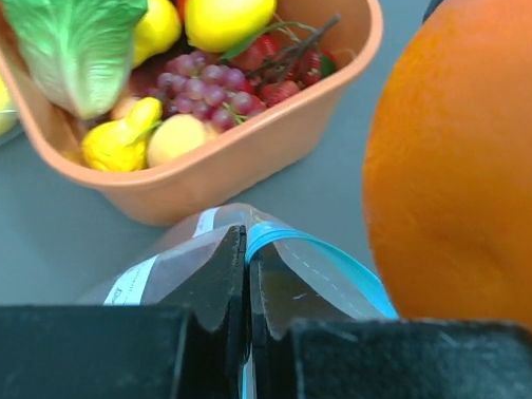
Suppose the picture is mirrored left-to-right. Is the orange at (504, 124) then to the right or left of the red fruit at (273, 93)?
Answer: left
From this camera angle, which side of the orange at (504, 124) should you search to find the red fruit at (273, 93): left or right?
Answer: left
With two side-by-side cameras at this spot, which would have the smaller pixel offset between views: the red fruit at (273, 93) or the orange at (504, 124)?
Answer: the red fruit
